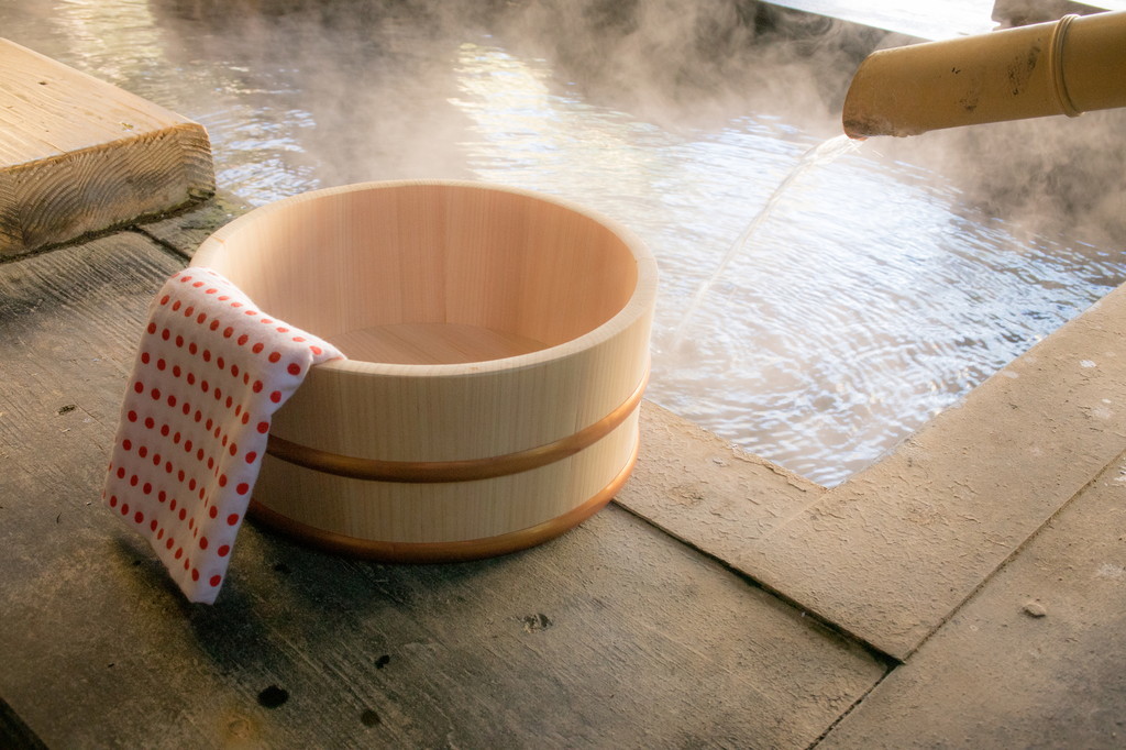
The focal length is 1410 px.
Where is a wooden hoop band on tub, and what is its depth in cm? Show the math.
Pixel: (446, 549)
Opposite edges: (261, 521), (615, 495)
Span in pixels = sqrt((615 - 261)^2 + (521 - 495)^2) = 355 px
Actual span: about 17.7 cm
Distance = focal length * actual span / span in pixels = 1410 * 17.7 / 355 = 70.3 cm
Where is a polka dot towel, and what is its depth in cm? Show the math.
Pixel: (201, 421)
Opposite edges: (173, 576), (233, 284)
Span in pixels = sqrt((233 - 173)^2 + (576 - 284)^2) = 298 px
Actual span: about 14.0 cm
Distance = focal length * actual span / span in pixels = 1410 * 14.0 / 298 = 66.2 cm
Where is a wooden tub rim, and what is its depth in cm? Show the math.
Pixel: (489, 365)
Opposite edges: (196, 250), (652, 304)
Span in pixels = sqrt((652 - 196)^2 + (304 - 250)^2) = 459 px
Actual span: about 22.5 cm
Distance = focal length * actual span / span in pixels = 1410 * 22.5 / 459 = 69.1 cm
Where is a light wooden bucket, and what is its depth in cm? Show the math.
Pixel: (446, 364)
Opposite edges: (192, 263), (636, 421)
Span in pixels = sqrt((636 - 192)^2 + (421 - 263)^2) = 471 px
Actual span: about 23.8 cm
Distance = focal length * actual span / span in pixels = 1410 * 23.8 / 471 = 71.2 cm
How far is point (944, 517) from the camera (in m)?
0.75
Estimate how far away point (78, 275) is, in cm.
95.1
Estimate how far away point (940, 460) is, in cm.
79.7
